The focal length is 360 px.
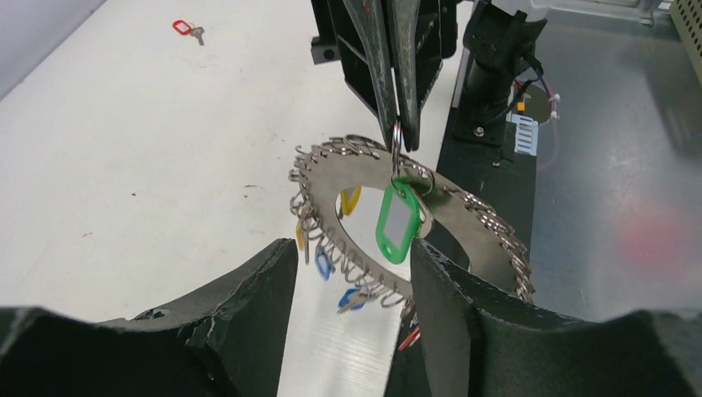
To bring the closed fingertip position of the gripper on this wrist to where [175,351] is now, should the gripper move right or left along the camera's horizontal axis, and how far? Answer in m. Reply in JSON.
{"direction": "left", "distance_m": 0.025}

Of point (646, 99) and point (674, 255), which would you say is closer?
point (674, 255)

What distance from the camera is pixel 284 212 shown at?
0.460 meters

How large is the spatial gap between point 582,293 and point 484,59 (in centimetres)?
30.1

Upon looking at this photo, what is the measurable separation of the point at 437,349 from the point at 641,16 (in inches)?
30.62

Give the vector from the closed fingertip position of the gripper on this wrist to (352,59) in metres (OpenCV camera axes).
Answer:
(0.000, -0.090, 0.030)

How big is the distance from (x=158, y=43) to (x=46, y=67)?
0.190 m

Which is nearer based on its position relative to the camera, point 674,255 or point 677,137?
point 674,255

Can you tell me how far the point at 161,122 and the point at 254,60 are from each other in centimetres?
17.8

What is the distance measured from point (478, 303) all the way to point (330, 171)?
0.310 feet

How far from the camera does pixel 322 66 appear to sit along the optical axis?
22.85 inches

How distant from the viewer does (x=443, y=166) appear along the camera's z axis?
1.569ft

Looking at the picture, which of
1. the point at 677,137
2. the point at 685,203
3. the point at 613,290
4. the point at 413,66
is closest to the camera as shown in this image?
the point at 413,66

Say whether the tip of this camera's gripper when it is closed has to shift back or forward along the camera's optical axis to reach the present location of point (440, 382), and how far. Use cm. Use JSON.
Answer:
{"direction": "back", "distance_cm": 5.0}

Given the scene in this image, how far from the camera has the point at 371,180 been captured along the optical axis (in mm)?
156

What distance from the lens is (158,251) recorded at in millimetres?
441

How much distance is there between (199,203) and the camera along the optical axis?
470mm

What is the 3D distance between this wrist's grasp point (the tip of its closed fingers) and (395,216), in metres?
0.029

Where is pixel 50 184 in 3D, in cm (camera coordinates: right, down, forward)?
(-42.4, -2.5, 49.2)

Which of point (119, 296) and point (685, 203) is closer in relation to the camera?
point (119, 296)

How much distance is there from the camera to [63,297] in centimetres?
41.7

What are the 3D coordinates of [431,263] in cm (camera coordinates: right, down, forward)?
(2.4, 1.9, 11.2)

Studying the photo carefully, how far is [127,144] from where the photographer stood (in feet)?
1.706

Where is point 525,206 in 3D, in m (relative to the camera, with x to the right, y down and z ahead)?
(0.213, 0.005, 0.449)

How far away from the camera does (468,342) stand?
7.3cm

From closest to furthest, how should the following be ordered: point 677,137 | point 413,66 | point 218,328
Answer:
point 218,328, point 413,66, point 677,137

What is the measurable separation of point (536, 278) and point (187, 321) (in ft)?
1.394
